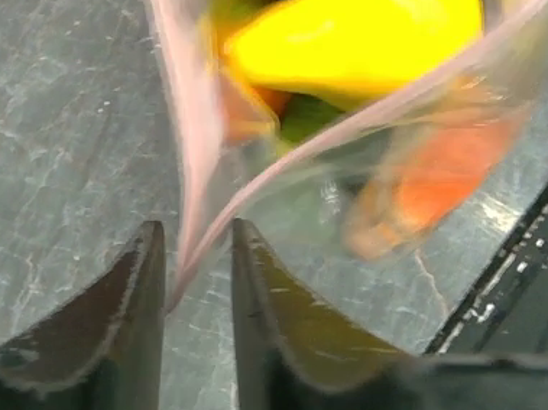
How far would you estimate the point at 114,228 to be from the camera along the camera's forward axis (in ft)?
1.510

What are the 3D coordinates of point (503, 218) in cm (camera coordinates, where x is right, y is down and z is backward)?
(15.0, 0.8, -43.3)

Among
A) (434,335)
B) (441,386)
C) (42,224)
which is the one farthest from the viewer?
(42,224)

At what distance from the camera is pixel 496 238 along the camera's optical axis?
43.2cm

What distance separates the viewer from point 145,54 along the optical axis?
481 millimetres

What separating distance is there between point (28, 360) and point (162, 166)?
39.9cm

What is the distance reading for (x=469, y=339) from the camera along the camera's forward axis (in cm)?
42.2

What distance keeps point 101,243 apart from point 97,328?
15.36 inches

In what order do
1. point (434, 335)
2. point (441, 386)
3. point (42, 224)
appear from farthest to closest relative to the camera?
point (42, 224) → point (434, 335) → point (441, 386)

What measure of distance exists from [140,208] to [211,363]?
12.2 centimetres

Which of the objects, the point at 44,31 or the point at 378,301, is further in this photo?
the point at 44,31

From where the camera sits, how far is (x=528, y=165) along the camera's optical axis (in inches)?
17.19

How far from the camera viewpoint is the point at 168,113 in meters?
0.472

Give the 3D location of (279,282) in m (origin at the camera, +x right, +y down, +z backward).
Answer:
(0.001, 0.013, -0.106)

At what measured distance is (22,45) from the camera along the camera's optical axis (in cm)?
49.3

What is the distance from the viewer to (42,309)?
45.6cm

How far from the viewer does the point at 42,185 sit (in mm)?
472

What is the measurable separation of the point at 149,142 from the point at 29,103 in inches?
4.32

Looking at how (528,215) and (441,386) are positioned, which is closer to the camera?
(441,386)

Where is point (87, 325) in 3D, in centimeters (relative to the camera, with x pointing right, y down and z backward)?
(-2.6, 1.7, -8.6)

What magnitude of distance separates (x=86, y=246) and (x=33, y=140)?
0.098 m

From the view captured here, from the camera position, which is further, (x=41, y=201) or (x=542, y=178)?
(x=41, y=201)
